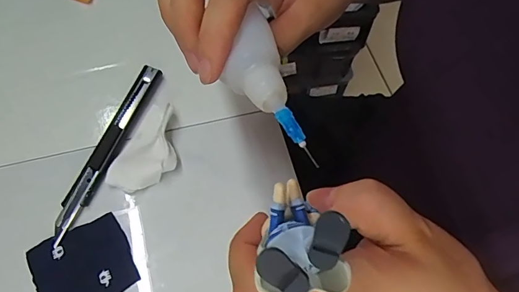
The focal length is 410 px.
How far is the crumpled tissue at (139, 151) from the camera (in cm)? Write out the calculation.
Opposite edges: (170, 104), (114, 188)
Real span across the view ~ 7.2 cm
Span in the image = sqrt((170 - 114)**2 + (188 - 104)**2) = 101 px
Depth = focal length * real span / span in the image = 410 * 7.2 / 101 = 29.2 cm
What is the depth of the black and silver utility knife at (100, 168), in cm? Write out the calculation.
Opposite edges: (158, 69), (52, 246)
Real span across the view ~ 14.8 cm
Span in the image = sqrt((158 - 52)**2 + (246 - 69)**2) = 206 px
Depth = focal length * real span / span in the image = 410 * 14.8 / 206 = 29.5 cm
